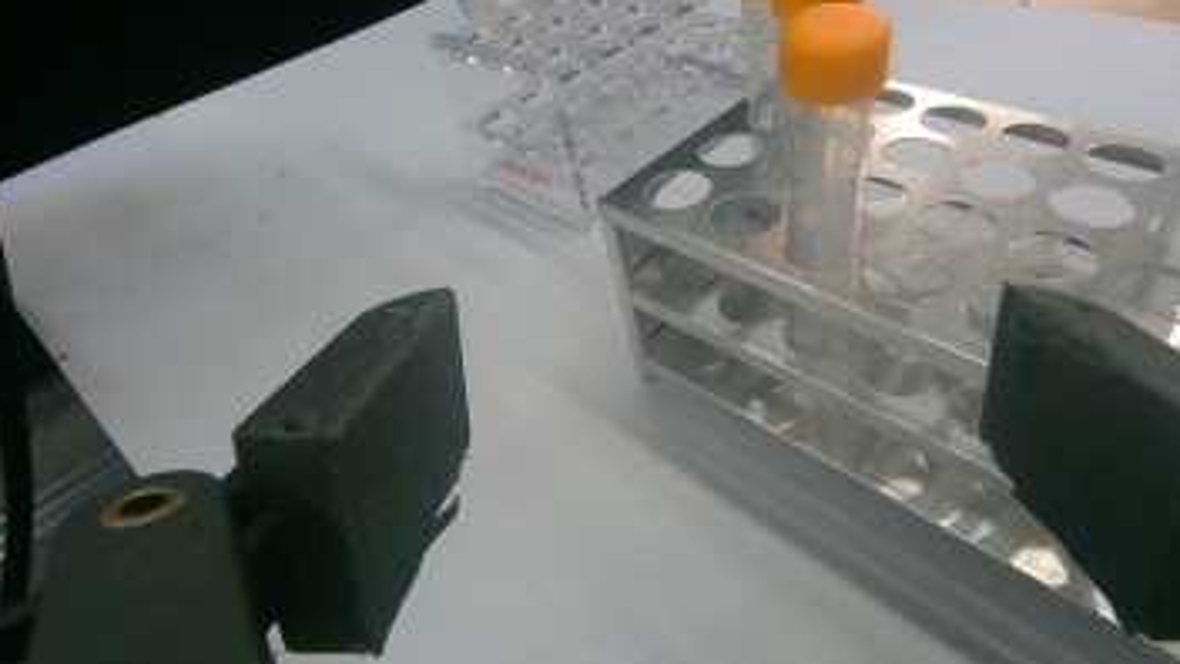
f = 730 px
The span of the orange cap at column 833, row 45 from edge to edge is 0.8 in.
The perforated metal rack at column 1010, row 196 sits 7.1 in from the camera.
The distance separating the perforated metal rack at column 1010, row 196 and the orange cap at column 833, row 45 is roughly 3.0 in.
